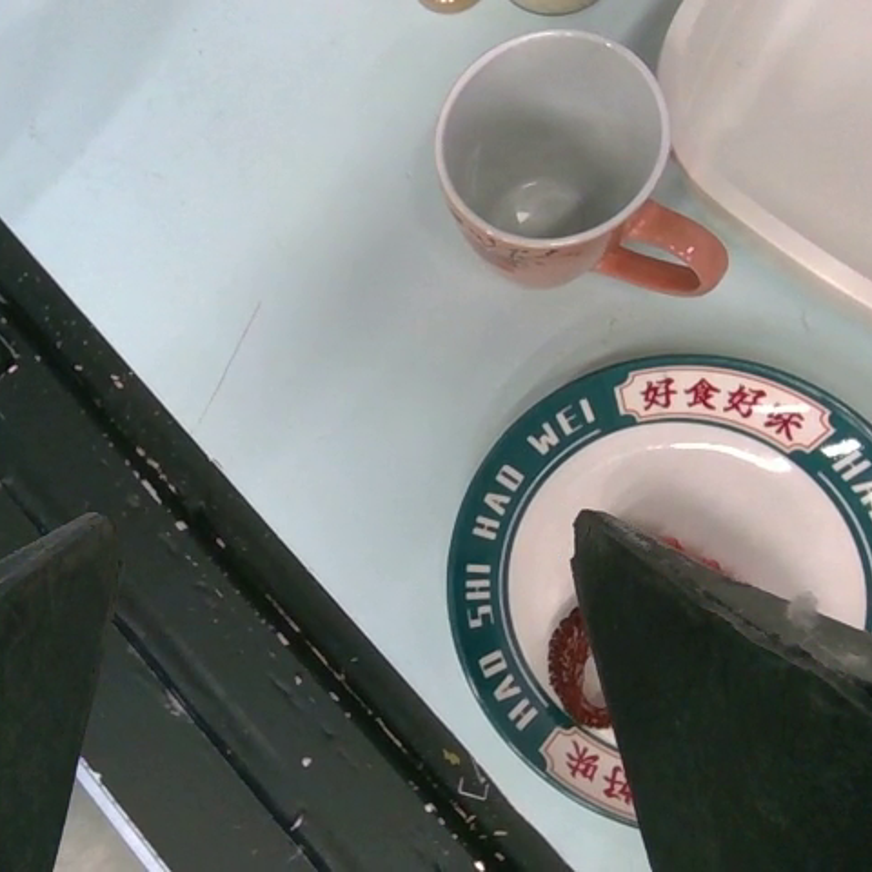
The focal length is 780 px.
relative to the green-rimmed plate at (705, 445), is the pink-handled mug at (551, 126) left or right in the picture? left
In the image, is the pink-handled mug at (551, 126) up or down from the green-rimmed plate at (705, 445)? up
